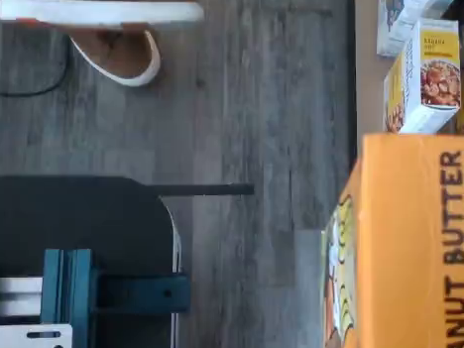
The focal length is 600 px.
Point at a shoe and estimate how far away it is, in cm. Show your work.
Pixel: (127, 57)
Endpoints: (84, 58), (159, 59)
Size in pixels = sqrt((159 - 84)**2 + (59 - 58)**2) = 75 px
True size ~ 12.2 cm
Depth = focal length * true size / size in pixels = 600 * 12.2 / 75 = 97.6 cm
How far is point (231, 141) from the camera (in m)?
1.061
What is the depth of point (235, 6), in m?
1.125
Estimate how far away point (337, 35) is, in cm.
113.9
